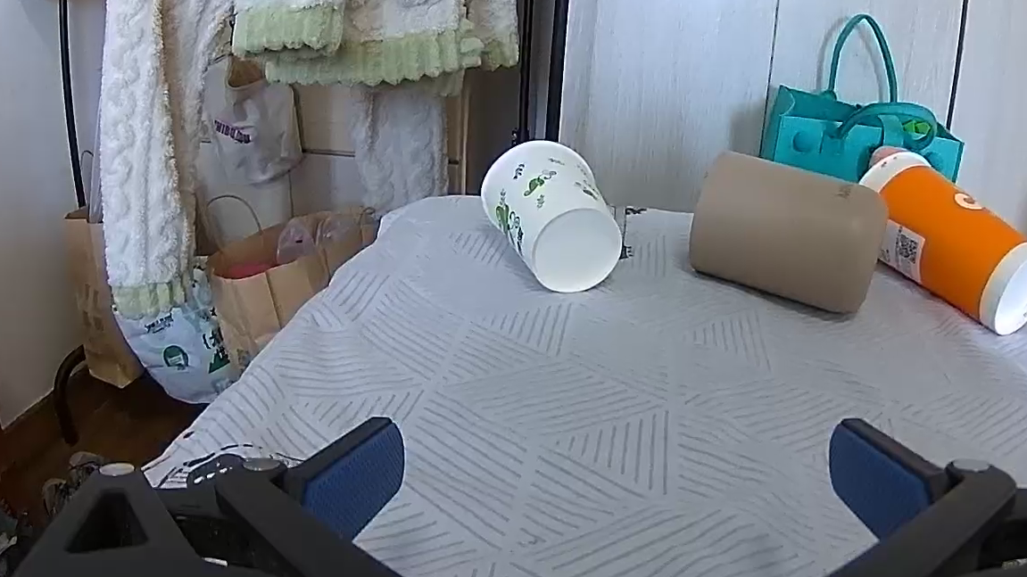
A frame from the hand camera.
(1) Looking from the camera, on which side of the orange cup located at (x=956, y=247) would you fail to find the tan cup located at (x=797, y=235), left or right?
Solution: Right.
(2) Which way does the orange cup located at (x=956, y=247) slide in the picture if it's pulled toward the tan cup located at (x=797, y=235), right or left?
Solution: Left.
